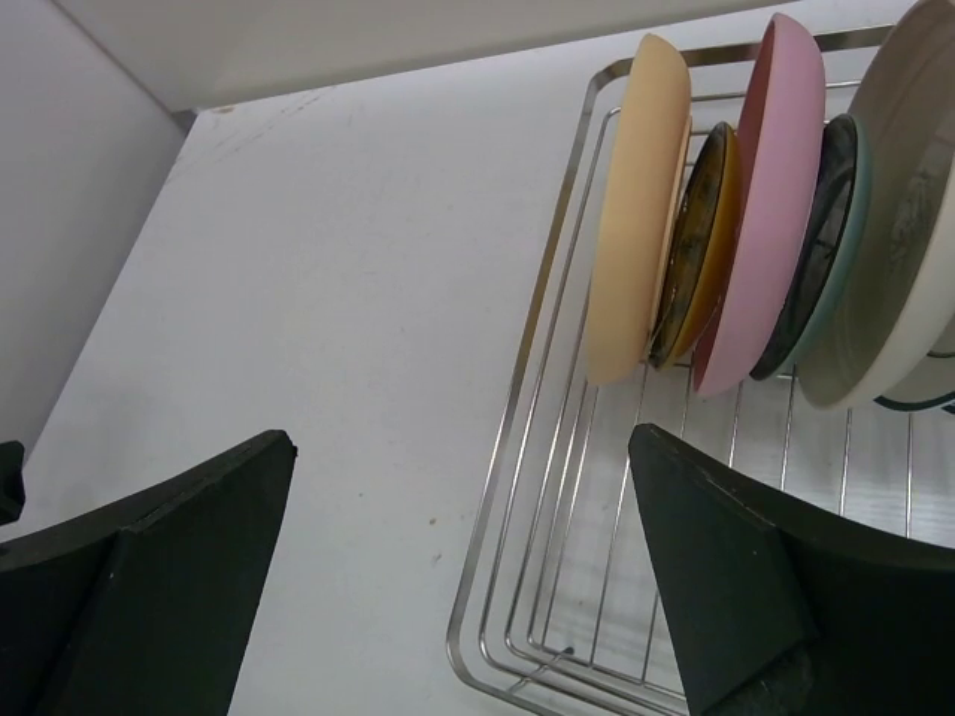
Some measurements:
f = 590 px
Operator: From the jaws, how far left or right is the pink plate near column 784, row 108? Tell me briefly.
Robot: It comes to 12.9cm right.
Operator: what sideways move puts the gripper in line with the yellow plate near column 648, row 157? Tell me briefly.
Robot: About 8.0cm right, I think.
Operator: How far is the pink plate near column 784, row 108 from me, looking through this camera? Tell me briefly.
Robot: The camera is 23.7cm from the pink plate near column 784, row 108.
Operator: Approach-axis distance from fingertips to the yellow plate near column 648, row 157, please. Tell me briefly.
Robot: 15.5cm.
